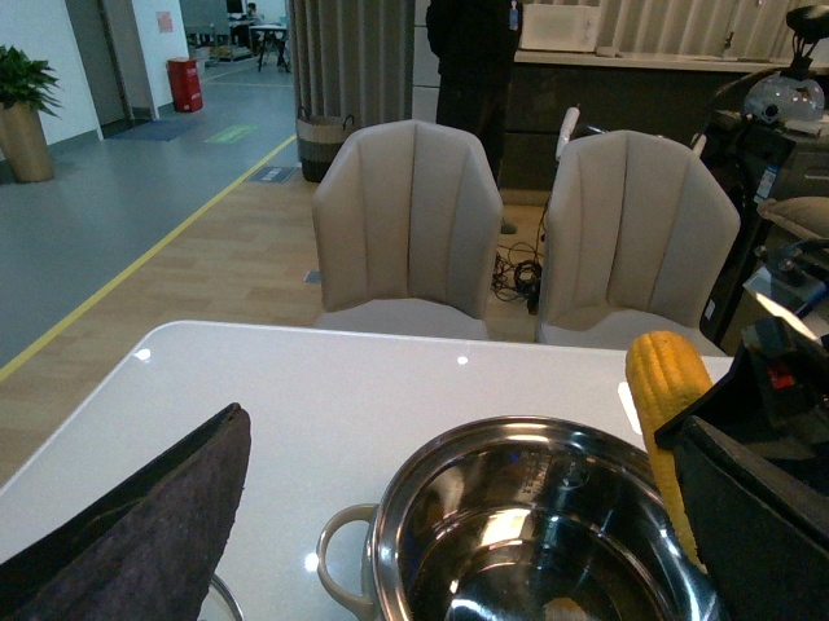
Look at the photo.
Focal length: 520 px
From fingertips to the cob at (666, 371), what's the distance in millimetres? Just the number.
Answer: 237
